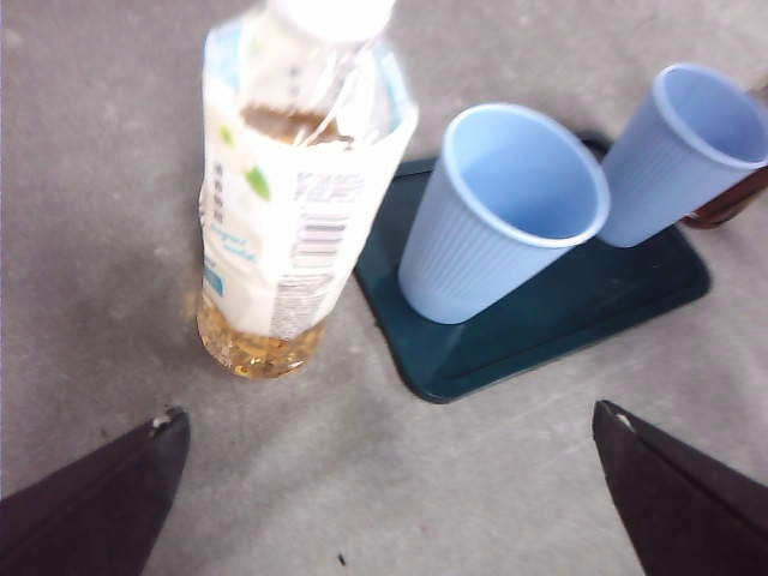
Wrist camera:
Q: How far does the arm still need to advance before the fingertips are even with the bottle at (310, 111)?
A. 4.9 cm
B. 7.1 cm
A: A.
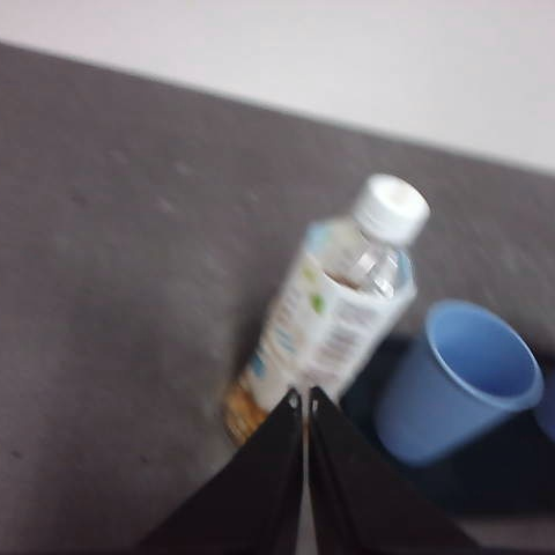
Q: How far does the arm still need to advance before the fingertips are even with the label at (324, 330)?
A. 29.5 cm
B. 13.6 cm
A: B.
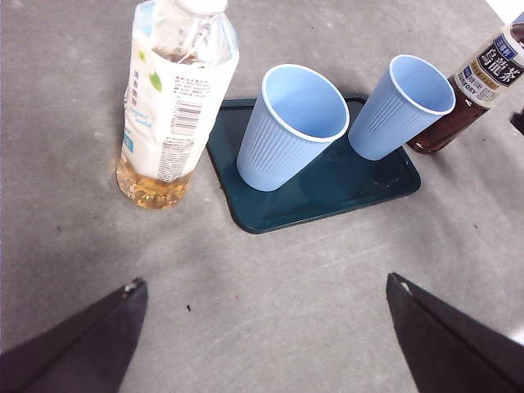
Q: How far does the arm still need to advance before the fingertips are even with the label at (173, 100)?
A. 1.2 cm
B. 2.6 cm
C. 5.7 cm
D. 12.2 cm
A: D.
